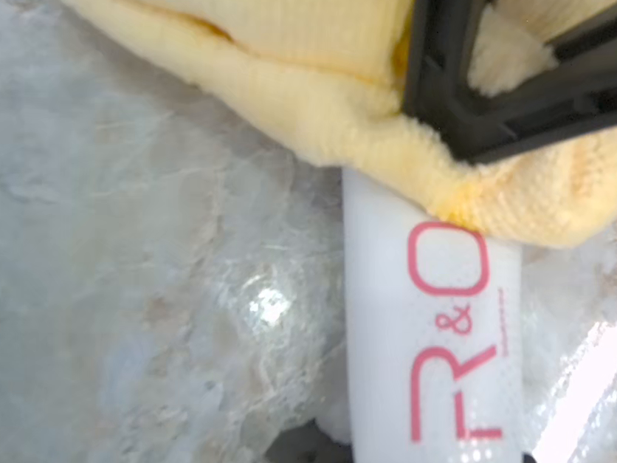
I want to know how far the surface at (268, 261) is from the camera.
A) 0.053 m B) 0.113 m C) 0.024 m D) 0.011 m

B

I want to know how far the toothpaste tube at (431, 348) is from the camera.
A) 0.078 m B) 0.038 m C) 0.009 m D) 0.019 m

A

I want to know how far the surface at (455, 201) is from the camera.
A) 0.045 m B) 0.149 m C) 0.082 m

C

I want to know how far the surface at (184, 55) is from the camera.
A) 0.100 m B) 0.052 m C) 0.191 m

A

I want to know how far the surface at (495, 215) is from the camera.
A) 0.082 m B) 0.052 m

A

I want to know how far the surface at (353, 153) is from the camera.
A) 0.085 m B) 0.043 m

A

